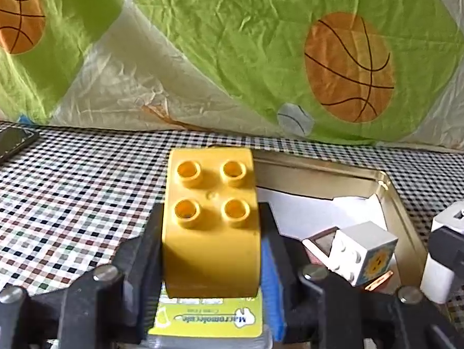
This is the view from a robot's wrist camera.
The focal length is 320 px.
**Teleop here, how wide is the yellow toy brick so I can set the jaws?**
roughly 31 mm

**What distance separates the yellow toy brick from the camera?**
roughly 100 mm

